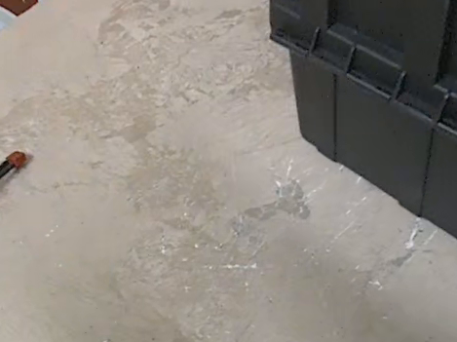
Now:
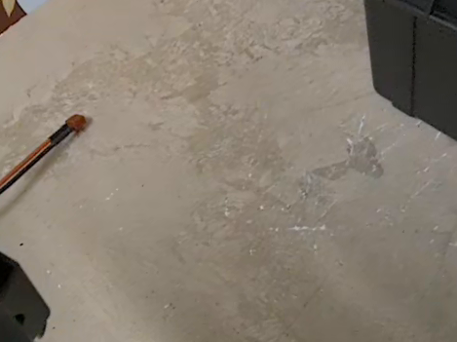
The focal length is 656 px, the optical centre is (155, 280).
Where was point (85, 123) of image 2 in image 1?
[25, 160]
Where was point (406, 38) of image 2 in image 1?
[327, 91]
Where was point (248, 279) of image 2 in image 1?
[183, 315]
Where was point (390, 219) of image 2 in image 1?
[315, 259]
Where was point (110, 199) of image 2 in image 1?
[50, 235]
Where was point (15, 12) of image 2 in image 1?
out of view
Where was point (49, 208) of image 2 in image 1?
out of view
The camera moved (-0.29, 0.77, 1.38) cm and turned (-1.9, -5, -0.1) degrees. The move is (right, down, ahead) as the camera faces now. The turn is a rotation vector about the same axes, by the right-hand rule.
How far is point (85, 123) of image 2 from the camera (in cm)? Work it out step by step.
Same point in image 1: (25, 160)
Lens distortion: small, but non-square pixels can throw off triangulation
Depth by eye ≈ 51.3 cm
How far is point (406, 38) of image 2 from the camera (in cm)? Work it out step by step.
Same point in image 1: (327, 91)
Lens distortion: small, but non-square pixels can throw off triangulation
Depth by eye ≈ 37.5 cm
